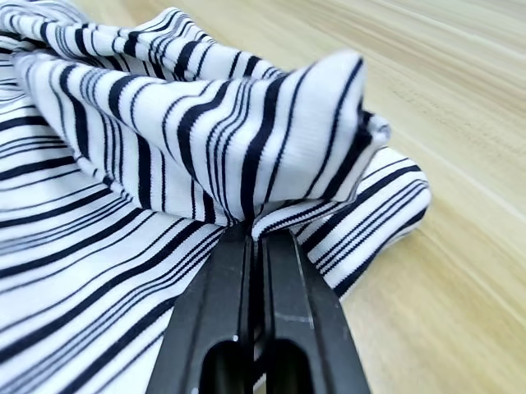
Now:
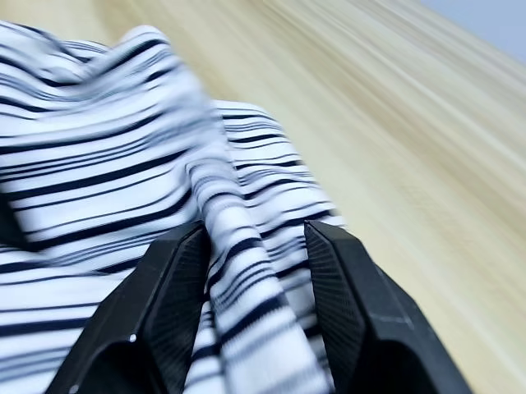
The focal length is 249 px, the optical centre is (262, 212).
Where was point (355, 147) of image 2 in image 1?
hidden
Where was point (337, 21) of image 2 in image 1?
out of view
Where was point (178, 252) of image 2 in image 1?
on the gripper
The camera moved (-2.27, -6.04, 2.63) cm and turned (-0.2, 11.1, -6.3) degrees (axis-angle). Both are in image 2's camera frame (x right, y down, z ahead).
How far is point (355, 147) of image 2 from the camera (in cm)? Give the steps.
Match in image 1: hidden, so can't triangulate
Estimated depth ≈ 16.8 cm
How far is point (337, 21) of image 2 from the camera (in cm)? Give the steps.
Match in image 1: out of view, so can't triangulate
Estimated depth ≈ 34.1 cm
